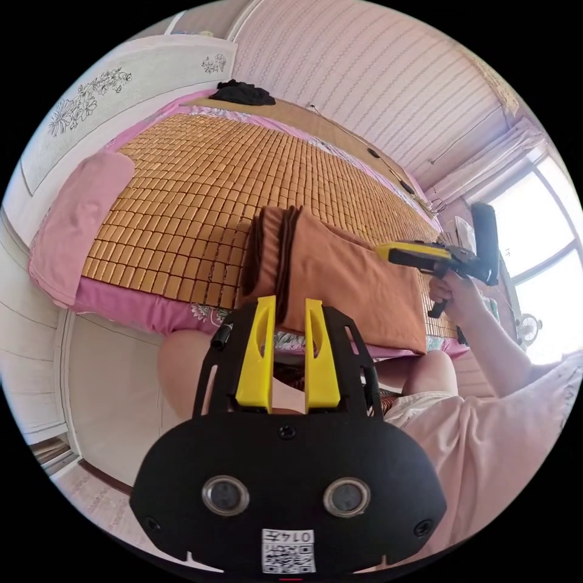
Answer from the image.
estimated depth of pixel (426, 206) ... 114.2cm
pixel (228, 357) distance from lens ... 7.6cm
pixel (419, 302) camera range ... 49.9cm
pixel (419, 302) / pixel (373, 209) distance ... 46.9cm
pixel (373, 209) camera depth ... 68.1cm
